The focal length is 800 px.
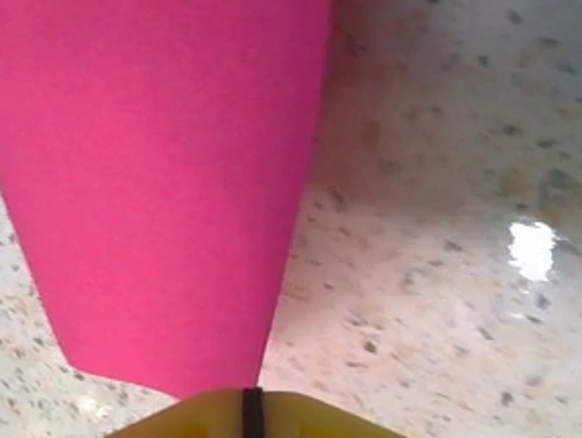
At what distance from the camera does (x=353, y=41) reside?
10.7 centimetres

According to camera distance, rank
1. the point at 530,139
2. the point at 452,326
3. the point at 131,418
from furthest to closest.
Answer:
the point at 131,418 → the point at 452,326 → the point at 530,139

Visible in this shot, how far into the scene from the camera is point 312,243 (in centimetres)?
12.8

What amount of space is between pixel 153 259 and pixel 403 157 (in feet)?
0.182

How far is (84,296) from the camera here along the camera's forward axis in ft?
0.534

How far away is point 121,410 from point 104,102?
0.256 ft

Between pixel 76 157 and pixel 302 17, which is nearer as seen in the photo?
pixel 302 17

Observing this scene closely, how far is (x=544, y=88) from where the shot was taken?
0.097m

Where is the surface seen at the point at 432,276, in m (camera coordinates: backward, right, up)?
(-0.119, 0.020, -0.008)

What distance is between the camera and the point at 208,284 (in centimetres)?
14.3

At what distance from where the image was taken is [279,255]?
13.2 centimetres

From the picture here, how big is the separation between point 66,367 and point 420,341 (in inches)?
3.69

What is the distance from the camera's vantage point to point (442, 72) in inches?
4.04

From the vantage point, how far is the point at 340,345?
0.135 m

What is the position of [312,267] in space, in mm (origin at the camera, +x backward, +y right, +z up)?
(-130, 3, -8)

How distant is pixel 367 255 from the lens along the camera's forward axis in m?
0.123

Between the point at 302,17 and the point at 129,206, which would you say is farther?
the point at 129,206

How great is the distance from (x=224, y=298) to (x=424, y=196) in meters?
0.046

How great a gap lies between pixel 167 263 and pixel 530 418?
0.065 meters

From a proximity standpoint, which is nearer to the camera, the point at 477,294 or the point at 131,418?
the point at 477,294

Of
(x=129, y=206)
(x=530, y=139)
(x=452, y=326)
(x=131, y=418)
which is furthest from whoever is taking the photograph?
(x=131, y=418)

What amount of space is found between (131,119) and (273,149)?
0.027 meters

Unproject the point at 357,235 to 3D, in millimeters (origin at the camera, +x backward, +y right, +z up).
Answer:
(-122, 10, -2)
